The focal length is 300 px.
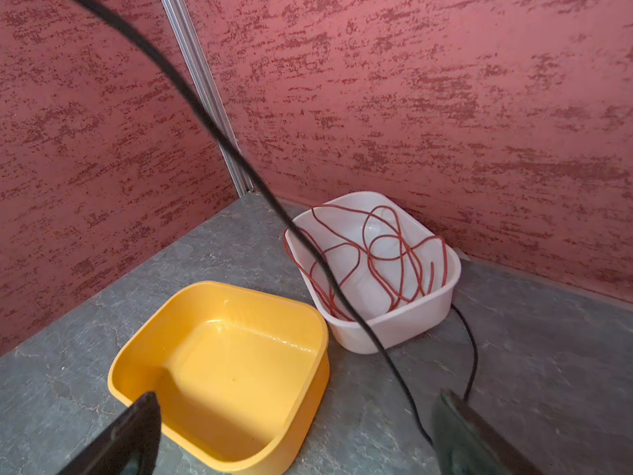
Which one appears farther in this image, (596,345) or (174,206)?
(174,206)

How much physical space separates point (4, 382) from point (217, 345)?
383mm

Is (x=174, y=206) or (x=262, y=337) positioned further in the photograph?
(x=174, y=206)

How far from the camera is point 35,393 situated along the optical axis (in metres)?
0.416

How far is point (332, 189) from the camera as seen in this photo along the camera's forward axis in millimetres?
598

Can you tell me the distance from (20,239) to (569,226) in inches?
33.64

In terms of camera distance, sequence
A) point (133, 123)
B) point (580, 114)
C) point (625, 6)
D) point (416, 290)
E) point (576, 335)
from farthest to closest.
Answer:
point (133, 123) → point (416, 290) → point (576, 335) → point (580, 114) → point (625, 6)

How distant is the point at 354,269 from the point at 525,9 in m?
0.300

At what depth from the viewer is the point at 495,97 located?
0.327 m

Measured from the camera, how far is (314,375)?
274 millimetres

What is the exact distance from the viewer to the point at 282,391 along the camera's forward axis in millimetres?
331

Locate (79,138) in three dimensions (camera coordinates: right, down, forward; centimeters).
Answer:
(-46.9, -18.3, 55.9)

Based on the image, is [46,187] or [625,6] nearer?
[625,6]

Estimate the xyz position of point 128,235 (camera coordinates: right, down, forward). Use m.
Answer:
(-0.435, -0.005, 0.664)

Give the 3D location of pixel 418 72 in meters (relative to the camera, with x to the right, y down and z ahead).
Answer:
(0.116, -0.180, 0.363)

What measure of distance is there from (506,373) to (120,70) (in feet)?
2.547

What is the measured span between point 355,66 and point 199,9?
0.393 meters

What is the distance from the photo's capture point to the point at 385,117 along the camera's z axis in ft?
1.400

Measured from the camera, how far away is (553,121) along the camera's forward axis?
306 mm

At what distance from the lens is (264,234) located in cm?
60.7

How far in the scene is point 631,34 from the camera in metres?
0.246

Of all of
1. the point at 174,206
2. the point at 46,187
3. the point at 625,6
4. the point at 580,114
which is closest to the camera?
the point at 625,6

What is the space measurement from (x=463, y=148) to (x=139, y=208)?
0.653m
